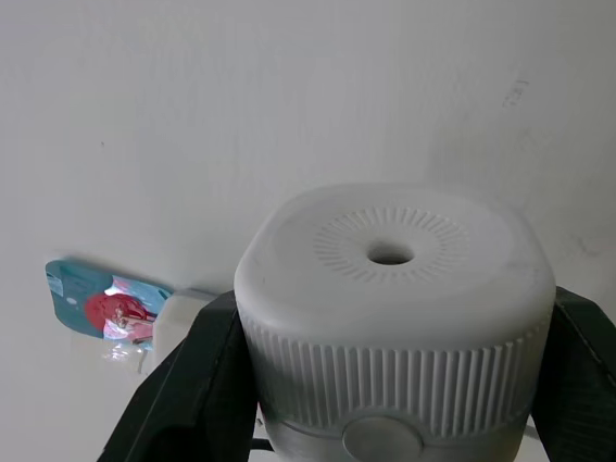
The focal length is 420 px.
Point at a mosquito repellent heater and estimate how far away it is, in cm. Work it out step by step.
Pixel: (394, 302)
Edge pixels: (241, 318), (540, 361)
Span in pixels = √((540 − 241)² + (361 − 318)²) = 302 px
True span ≈ 5.1 cm
Depth = focal length × true span ÷ span in pixels = 420 × 5.1 ÷ 302 = 7.1 cm
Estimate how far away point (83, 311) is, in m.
0.276
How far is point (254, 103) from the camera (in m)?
0.175
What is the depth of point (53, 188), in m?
0.219
